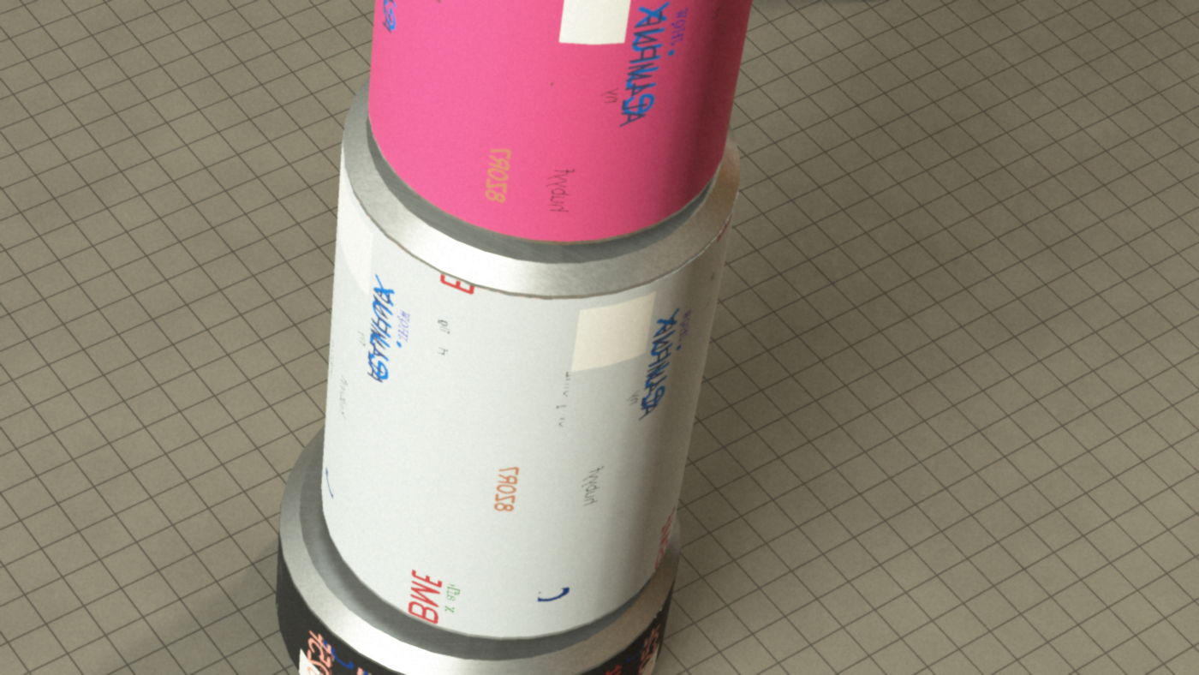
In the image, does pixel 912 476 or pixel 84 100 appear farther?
pixel 84 100

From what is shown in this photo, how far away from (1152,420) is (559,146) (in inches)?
10.05

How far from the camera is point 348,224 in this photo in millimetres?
567

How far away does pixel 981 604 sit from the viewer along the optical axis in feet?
2.26

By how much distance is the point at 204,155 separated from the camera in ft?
2.49

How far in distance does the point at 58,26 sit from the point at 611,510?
0.850 ft

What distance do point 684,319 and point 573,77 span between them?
2.83 inches

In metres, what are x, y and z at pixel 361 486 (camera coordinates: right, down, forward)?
(-0.047, 0.029, 0.607)

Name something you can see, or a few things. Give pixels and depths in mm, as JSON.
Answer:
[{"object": "can", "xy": [510, 402], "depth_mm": 567}]

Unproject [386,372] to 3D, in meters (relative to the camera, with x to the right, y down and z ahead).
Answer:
(-0.040, 0.007, 0.577)

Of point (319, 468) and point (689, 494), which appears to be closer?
point (319, 468)

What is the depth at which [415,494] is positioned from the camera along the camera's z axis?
59.5 cm

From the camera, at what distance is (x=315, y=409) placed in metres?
0.71

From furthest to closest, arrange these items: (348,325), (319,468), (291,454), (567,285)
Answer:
(291,454), (319,468), (348,325), (567,285)

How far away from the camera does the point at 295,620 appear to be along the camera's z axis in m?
0.64

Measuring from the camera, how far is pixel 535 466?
0.58 m

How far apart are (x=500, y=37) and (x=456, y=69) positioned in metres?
0.01

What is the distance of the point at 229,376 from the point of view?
71.2cm
